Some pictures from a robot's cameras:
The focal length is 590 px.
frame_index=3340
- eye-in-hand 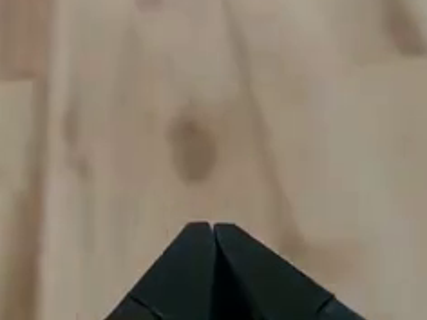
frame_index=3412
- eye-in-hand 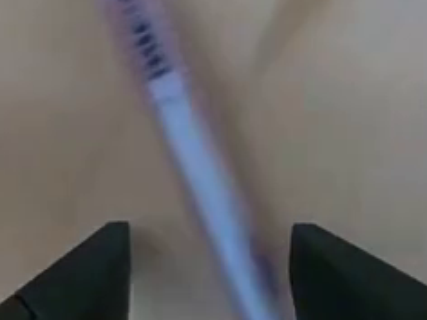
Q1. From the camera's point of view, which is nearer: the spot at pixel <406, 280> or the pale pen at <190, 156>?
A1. The spot at pixel <406, 280>

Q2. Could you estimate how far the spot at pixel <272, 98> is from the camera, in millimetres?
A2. 114mm

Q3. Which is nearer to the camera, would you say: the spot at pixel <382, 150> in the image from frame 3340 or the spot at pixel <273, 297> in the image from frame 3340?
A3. The spot at pixel <273, 297> in the image from frame 3340

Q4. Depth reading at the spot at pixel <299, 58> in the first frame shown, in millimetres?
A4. 284mm

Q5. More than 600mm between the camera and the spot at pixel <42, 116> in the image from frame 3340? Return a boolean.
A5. False

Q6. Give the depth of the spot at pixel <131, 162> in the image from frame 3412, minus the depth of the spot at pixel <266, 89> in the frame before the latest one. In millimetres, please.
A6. -161mm

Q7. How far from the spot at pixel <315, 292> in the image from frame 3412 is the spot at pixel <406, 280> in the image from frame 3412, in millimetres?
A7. 15mm

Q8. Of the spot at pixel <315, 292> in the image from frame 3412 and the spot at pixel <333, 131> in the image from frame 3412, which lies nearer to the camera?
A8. The spot at pixel <315, 292> in the image from frame 3412

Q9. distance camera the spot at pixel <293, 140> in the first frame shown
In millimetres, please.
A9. 255mm

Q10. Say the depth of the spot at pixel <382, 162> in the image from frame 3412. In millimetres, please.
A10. 121mm

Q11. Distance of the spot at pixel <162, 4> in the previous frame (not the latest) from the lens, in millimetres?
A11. 313mm

